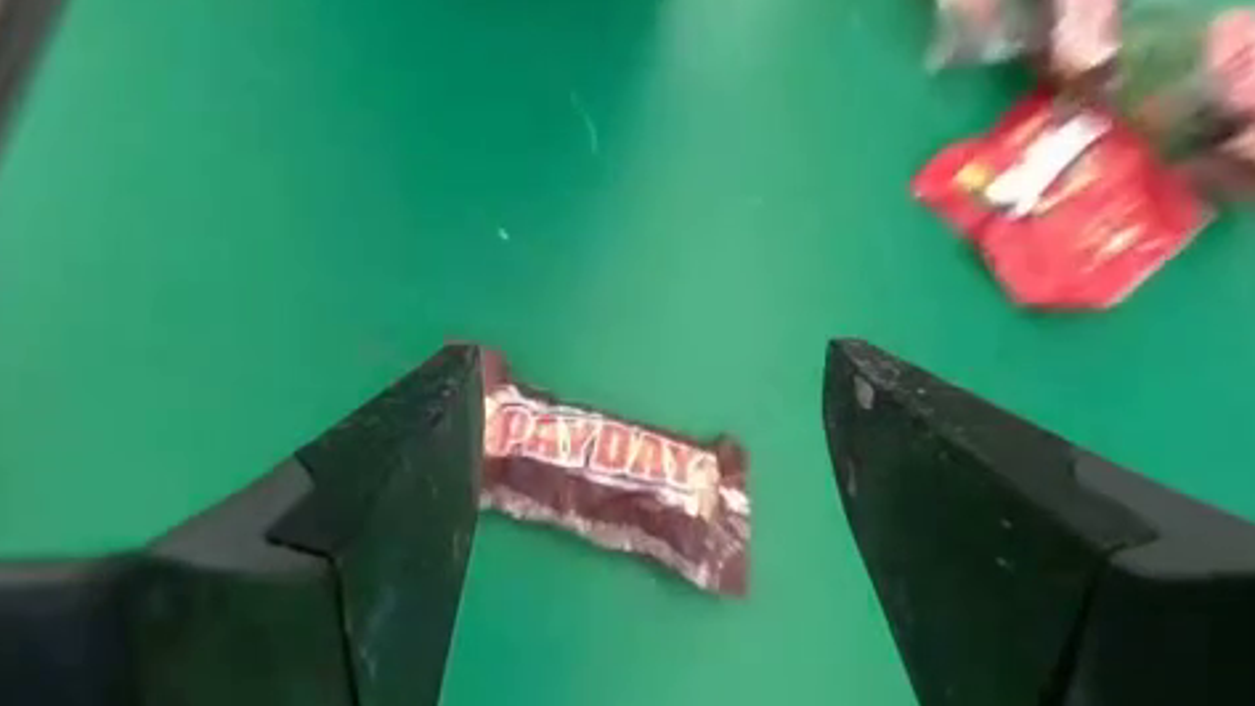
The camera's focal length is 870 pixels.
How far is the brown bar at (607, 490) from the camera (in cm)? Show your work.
Physical span ~ 3.4 cm
Endpoints: (589, 539), (633, 422)
Apparent span = sqrt((633 - 589)**2 + (539 - 422)**2) = 125 px
Depth = focal length * physical span / apparent span = 870 * 3.4 / 125 = 23.7 cm
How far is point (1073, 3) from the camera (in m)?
0.292
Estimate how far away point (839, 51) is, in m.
0.302
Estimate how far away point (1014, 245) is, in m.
0.274
